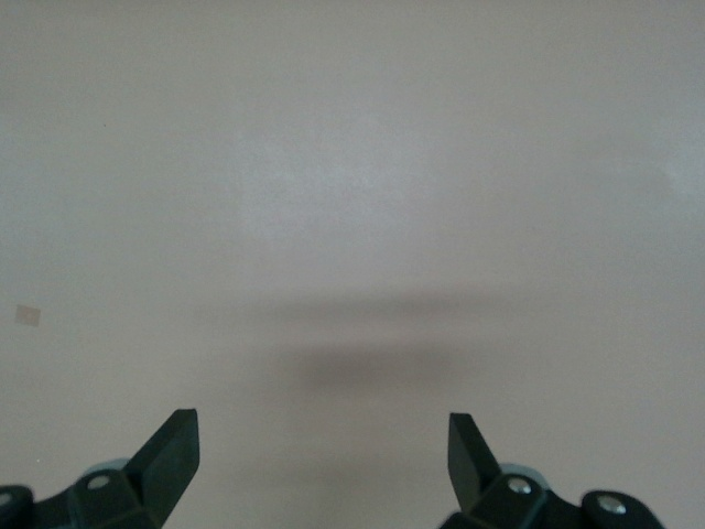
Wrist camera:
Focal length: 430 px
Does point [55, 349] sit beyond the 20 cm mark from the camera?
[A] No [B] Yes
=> B
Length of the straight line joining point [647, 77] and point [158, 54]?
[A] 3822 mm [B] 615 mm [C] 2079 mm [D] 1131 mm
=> B
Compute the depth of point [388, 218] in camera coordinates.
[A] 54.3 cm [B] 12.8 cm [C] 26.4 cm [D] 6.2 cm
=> A
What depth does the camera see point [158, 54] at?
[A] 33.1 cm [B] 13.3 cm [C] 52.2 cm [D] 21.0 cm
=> C
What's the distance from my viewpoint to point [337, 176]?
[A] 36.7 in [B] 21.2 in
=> B
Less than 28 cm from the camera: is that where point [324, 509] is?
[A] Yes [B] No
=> B
